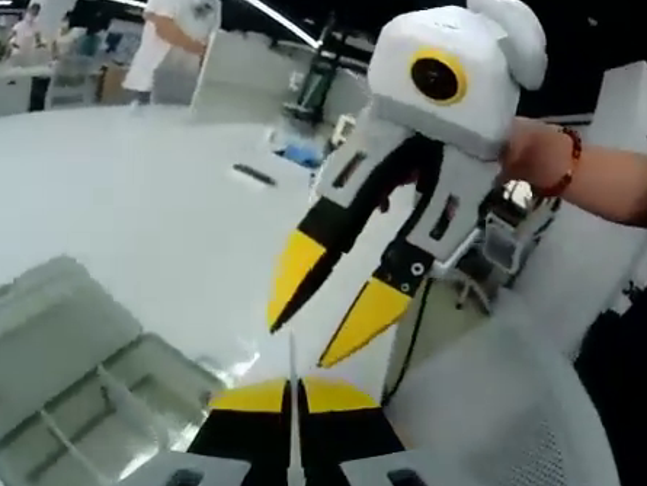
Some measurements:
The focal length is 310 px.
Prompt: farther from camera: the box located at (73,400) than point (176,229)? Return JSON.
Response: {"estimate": false}

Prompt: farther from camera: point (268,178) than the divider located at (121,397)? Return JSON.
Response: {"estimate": true}

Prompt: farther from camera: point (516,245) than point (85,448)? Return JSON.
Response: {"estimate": true}

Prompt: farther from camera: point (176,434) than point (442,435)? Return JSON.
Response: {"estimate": false}

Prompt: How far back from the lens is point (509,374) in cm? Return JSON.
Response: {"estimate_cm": 19.8}

